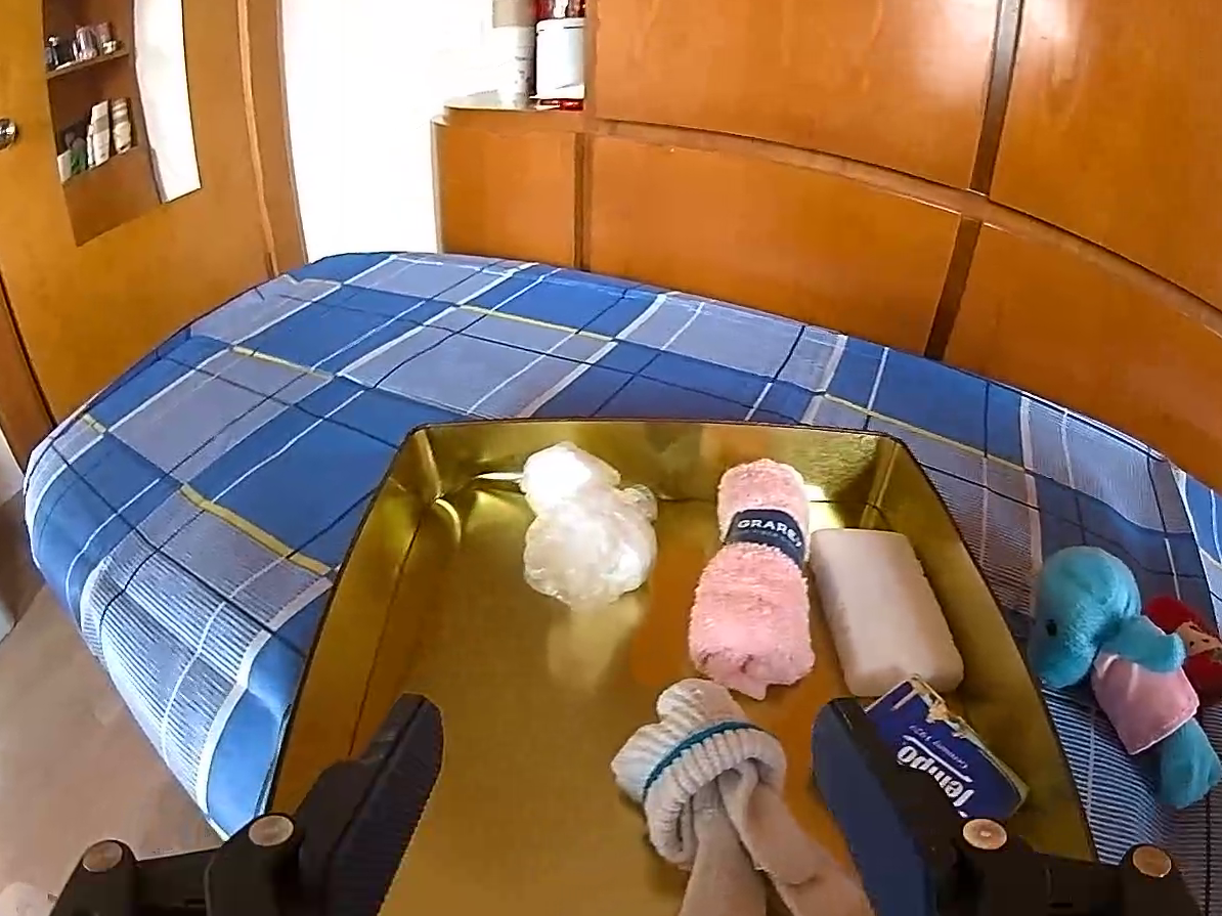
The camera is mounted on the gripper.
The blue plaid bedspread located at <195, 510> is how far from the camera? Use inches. About 13.0 inches
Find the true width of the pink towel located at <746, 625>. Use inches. About 1.8 inches
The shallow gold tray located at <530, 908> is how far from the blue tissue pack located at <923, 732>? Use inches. About 6.2 inches
